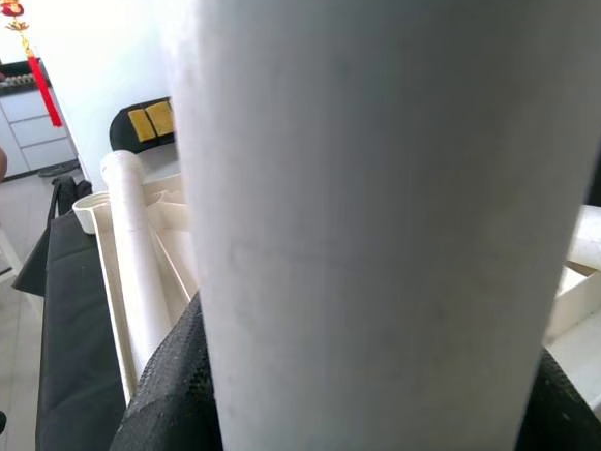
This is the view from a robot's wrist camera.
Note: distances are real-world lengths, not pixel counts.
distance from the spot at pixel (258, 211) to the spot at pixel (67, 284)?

14.7 inches

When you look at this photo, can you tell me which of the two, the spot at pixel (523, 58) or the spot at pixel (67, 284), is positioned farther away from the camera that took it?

the spot at pixel (67, 284)

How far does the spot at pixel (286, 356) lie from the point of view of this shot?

2.2 inches

